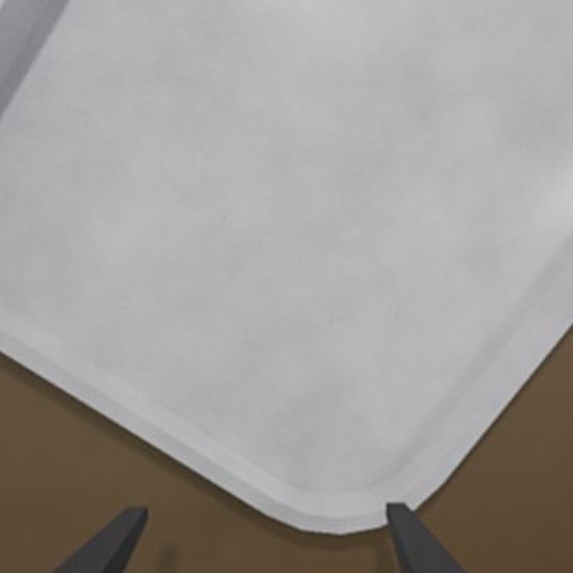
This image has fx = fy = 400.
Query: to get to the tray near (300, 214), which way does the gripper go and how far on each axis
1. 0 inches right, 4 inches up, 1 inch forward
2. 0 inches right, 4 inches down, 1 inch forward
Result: 1
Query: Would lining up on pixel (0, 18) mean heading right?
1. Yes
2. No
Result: 2
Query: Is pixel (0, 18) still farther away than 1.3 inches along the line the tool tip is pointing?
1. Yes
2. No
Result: 2
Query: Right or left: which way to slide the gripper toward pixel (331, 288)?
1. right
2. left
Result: 1
